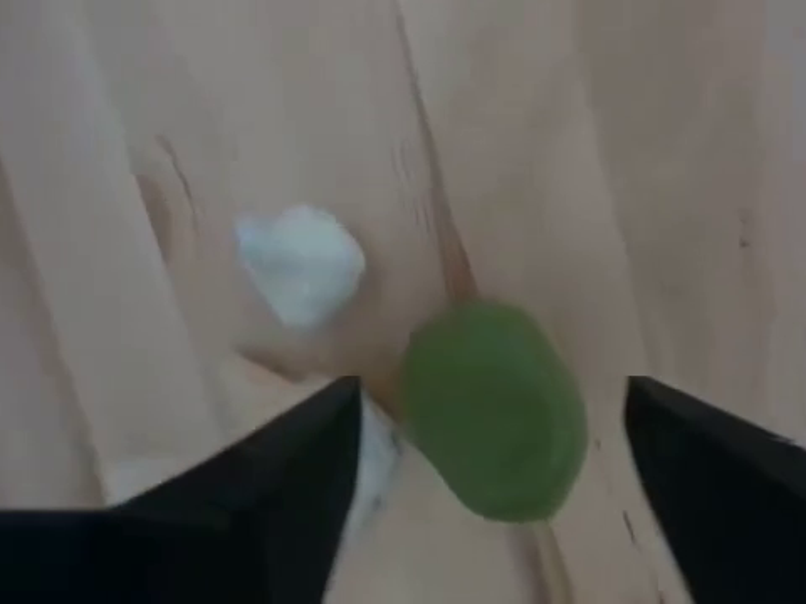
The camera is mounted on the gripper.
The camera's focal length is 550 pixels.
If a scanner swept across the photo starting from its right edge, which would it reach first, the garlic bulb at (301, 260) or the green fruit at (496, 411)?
The green fruit
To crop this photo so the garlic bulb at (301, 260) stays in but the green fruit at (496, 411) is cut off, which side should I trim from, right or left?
Right
